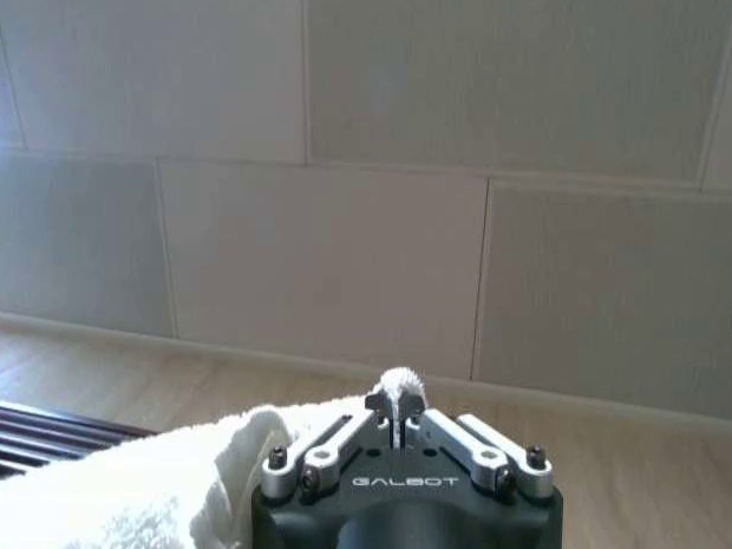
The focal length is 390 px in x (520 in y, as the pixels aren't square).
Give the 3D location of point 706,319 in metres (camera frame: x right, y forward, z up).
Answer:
(0.535, 0.581, -0.053)

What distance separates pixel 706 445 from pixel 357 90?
711mm

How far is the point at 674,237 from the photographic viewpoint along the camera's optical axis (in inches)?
22.22

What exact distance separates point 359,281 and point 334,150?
17.8 centimetres

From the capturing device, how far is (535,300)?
63.1cm

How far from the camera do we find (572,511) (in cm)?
50.6

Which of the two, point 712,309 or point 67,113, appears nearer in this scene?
point 712,309

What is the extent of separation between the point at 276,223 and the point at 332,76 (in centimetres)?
21.9

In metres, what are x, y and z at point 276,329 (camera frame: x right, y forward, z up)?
(-0.175, 0.753, -0.082)

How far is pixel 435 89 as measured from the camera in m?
0.590

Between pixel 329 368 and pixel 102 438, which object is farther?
pixel 329 368

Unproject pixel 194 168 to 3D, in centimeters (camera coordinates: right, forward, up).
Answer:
(-31.9, 71.1, 14.8)

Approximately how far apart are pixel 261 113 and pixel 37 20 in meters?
0.449

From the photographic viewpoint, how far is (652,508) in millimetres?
507

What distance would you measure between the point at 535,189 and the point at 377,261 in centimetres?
27.3

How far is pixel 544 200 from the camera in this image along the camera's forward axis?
0.592 m

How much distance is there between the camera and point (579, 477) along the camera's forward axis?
0.550m

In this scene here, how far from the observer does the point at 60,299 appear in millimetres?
857

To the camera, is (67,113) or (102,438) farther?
(67,113)

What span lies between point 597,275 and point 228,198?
647 millimetres

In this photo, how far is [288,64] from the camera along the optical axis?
629 millimetres
